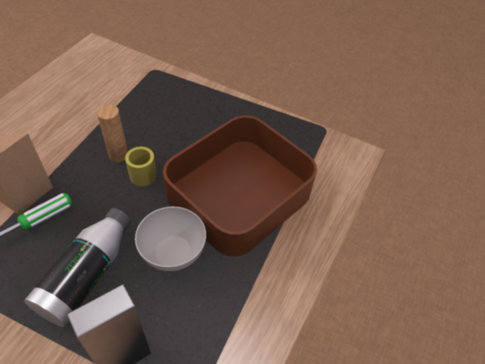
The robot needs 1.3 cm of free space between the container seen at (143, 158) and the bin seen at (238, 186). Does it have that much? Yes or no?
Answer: Yes
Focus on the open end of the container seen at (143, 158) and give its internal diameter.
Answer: 2.9 cm
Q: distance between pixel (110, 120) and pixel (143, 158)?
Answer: 7.1 cm
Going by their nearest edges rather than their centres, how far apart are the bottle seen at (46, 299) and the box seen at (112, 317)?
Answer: 4.8 cm
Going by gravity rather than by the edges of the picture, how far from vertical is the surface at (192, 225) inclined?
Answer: 26°
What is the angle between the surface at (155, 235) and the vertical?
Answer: 40°
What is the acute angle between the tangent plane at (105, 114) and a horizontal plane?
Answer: 0°
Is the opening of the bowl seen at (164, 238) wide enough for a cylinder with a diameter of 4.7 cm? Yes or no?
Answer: Yes
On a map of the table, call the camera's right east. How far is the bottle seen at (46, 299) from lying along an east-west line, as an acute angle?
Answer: 65°
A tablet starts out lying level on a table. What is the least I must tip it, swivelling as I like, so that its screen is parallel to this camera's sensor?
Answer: 38°
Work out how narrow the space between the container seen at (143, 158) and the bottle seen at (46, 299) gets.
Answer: 6.5 cm
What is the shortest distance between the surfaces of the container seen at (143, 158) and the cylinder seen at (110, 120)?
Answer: 2.3 cm
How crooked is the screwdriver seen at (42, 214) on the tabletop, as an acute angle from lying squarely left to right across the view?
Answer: 40°
